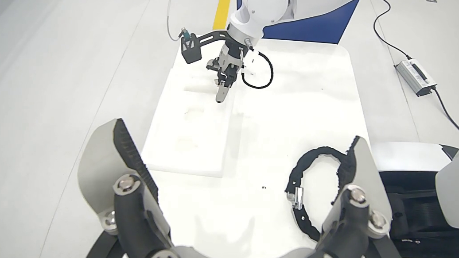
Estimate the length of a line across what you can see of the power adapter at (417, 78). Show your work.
True size ≈ 28.7 cm
Edge pixels: (403, 60), (429, 93)
Apparent size = sqrt((429 - 403)^2 + (93 - 60)^2) = 42 px
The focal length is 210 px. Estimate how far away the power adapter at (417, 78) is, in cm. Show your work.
Distance from the camera = focal length * true size / apparent size = 210 * 28.7 / 42 = 143.5 cm
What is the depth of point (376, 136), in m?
1.28
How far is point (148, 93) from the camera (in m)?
1.37
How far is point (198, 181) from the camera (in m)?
0.52
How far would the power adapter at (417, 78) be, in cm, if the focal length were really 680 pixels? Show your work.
Distance from the camera = focal length * true size / apparent size = 680 * 28.7 / 42 = 464.7 cm
